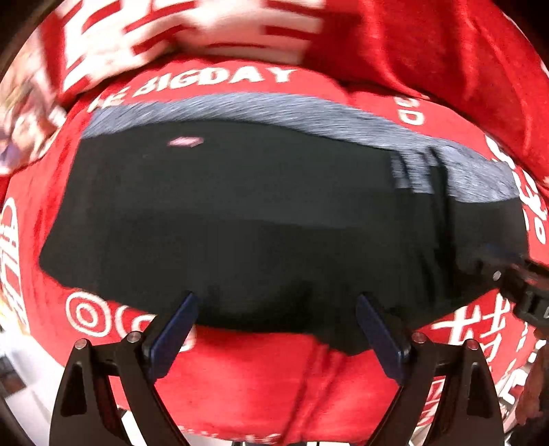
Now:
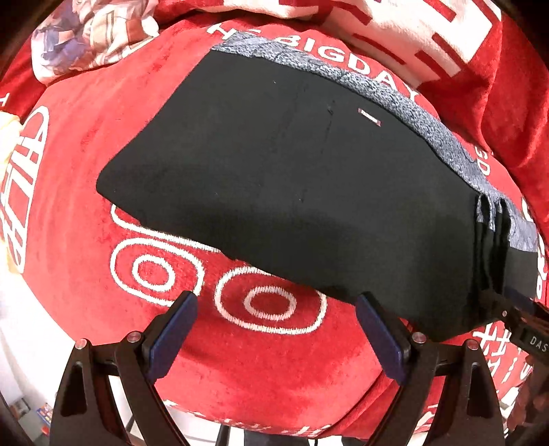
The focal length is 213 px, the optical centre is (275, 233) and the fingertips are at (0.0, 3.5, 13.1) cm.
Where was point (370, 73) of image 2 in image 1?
[228, 77]
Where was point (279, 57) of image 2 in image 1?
[114, 125]
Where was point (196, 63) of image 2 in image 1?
[74, 154]
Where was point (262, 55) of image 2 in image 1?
[104, 130]
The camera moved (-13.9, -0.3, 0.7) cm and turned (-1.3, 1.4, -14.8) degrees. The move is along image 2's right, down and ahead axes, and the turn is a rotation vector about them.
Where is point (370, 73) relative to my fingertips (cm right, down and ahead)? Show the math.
Match in image 1: (228, 77)
Lens distortion: too large to triangulate
Estimated depth ≈ 17.0 cm
Right of the camera ≈ 10.7 cm
Down from the camera ≈ -17.9 cm
From the fingertips = (right, down, depth) − fingertips = (10.7, -17.9, 17.0) − (0.0, 3.5, 13.1) = (10.7, -21.4, 3.9) cm
Between the fingers? no
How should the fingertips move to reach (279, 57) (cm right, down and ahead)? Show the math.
Match in image 1: (114, 125)
Lens distortion: too large to triangulate
Estimated depth ≈ 13.9 cm
Right of the camera ≈ 0.4 cm
Down from the camera ≈ -15.5 cm
From the fingertips = (right, down, depth) − fingertips = (0.4, -15.5, 13.9) − (0.0, 3.5, 13.1) = (0.4, -19.0, 0.8) cm
Between the fingers? no
